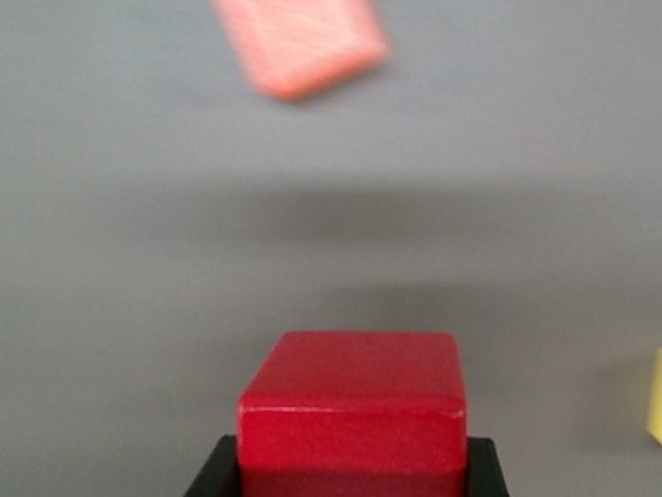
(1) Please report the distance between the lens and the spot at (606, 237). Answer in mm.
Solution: 317 mm.
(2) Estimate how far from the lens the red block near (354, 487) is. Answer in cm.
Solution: The depth is 14.3 cm.
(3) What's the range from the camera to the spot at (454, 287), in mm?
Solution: That's 324 mm.
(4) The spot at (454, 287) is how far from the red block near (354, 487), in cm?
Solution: 19.3 cm or so.
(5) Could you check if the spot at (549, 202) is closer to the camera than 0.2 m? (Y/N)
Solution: N.
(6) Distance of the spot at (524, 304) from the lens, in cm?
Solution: Approximately 32.6 cm.
